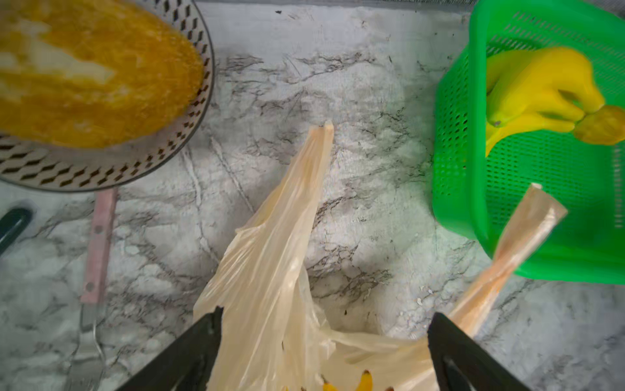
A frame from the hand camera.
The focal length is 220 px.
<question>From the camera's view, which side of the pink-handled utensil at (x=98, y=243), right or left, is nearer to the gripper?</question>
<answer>right</answer>
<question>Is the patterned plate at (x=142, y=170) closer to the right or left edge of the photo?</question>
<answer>left</answer>
